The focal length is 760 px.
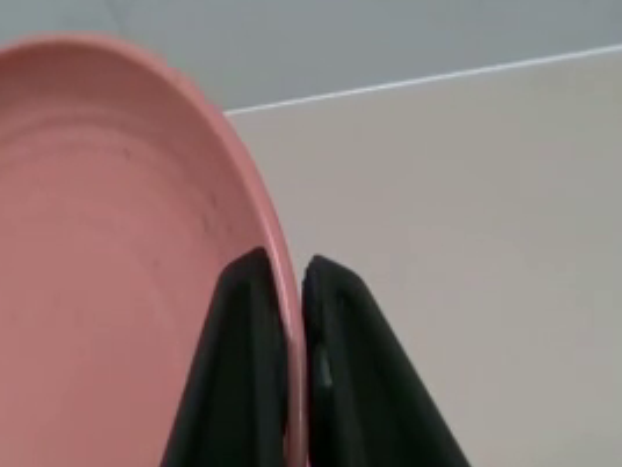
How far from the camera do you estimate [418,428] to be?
88mm

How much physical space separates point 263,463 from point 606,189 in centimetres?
45.3

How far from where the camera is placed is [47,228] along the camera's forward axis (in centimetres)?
15.8

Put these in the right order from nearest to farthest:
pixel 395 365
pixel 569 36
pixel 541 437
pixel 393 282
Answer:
1. pixel 395 365
2. pixel 541 437
3. pixel 393 282
4. pixel 569 36

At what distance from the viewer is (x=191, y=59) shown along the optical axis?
725 millimetres

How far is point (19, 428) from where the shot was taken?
0.15 meters

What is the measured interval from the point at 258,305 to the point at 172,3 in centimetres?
64.3

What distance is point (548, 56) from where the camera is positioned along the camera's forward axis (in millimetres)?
640

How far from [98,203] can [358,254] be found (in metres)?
0.37

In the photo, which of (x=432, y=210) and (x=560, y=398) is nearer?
(x=560, y=398)

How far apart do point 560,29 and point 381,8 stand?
5.54 inches

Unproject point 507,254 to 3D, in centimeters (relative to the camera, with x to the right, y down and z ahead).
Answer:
(11.6, 1.4, 47.0)

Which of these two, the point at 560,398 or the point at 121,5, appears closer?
the point at 560,398

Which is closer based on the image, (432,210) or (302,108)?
(432,210)

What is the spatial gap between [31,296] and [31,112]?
0.04 m

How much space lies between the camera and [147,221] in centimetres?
14.4

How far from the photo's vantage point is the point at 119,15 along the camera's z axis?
0.72 metres

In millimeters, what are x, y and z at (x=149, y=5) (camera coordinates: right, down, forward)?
(-150, -208, 704)

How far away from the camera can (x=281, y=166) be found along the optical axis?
646 millimetres

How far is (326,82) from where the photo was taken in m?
0.71

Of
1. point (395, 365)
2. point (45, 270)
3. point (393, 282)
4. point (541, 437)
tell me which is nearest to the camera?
point (395, 365)

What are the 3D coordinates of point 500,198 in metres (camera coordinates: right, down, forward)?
(0.123, -0.022, 0.516)

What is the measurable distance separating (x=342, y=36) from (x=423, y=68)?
75mm
